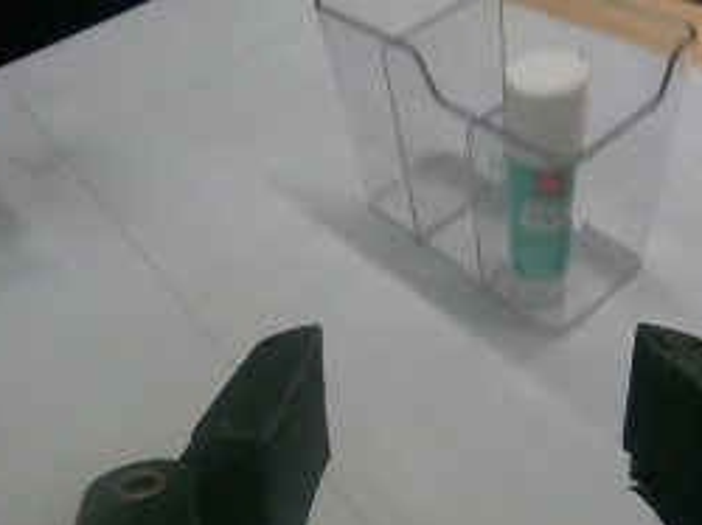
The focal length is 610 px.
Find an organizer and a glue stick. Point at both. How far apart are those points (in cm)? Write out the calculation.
Organizer: pixel (461, 35), depth ≈ 24.4 cm
Glue stick: pixel (546, 88), depth ≈ 18.5 cm
Difference across the image ≈ 5.0 cm
Depth difference = 24.4 - 18.5 = 5.9 cm
Straight-line distance = √(difference across the image² + depth difference²) = √(5.0² + 5.9²) = 7.7 cm
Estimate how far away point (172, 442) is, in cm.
23.9
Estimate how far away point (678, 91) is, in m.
0.196
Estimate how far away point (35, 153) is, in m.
0.382
